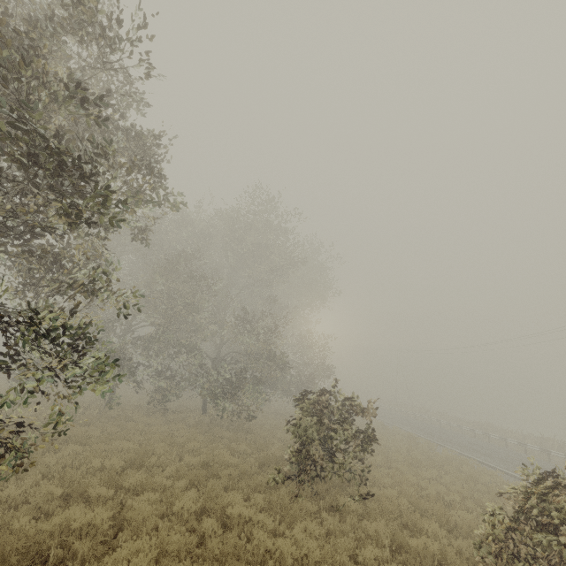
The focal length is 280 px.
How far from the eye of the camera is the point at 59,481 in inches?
295

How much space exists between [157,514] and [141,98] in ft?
33.2

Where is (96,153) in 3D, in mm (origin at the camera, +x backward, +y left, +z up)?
(-4195, 2760, 1921)

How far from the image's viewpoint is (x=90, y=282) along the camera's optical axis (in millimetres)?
5449

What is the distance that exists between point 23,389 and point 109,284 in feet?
7.93

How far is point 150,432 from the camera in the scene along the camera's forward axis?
45.4ft

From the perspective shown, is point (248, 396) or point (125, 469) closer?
point (125, 469)

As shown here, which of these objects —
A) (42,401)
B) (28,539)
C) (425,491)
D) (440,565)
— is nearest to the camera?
(28,539)

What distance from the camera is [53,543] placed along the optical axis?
203 inches

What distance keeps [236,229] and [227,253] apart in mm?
1989

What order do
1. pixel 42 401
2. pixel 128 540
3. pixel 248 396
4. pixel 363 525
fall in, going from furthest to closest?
pixel 42 401 > pixel 248 396 > pixel 363 525 > pixel 128 540

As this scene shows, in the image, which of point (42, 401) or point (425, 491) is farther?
point (42, 401)

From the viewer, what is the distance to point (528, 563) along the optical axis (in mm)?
5855

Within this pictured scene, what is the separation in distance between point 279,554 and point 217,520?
5.92ft

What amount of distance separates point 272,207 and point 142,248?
32.5 feet

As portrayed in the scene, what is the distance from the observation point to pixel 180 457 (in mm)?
12000

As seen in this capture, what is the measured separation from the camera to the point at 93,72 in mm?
6832

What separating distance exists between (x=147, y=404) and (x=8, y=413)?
6.43m

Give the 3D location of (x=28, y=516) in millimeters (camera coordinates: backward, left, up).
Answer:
(-5812, 5222, -4804)

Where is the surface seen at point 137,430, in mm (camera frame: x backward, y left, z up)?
(-13594, 6988, -7073)

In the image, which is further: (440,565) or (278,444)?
(278,444)

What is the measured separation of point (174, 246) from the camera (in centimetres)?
2075

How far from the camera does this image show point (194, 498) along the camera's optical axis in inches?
305
